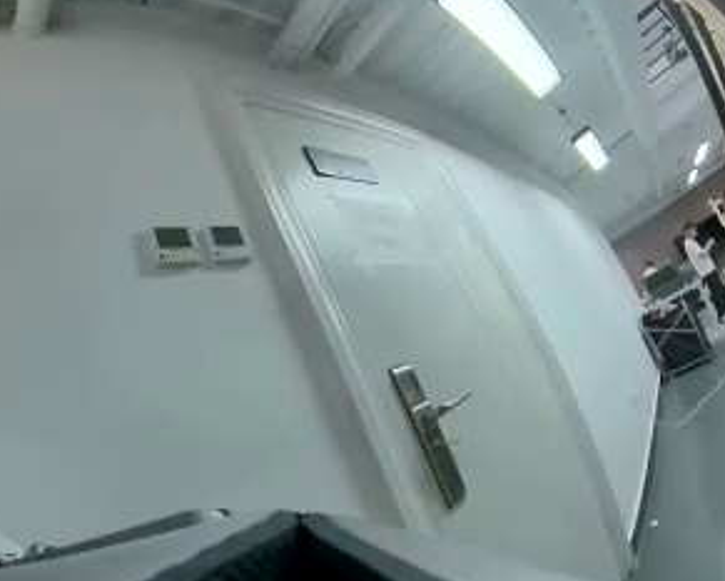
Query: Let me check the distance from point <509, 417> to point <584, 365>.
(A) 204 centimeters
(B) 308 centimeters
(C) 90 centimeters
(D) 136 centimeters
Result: C
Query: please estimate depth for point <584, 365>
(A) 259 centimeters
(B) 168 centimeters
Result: B
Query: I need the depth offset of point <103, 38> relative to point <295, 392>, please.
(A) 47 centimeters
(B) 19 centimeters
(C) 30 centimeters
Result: B
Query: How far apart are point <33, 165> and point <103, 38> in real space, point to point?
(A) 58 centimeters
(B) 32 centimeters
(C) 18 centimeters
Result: A
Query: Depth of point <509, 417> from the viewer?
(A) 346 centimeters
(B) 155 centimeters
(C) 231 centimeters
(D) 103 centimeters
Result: D
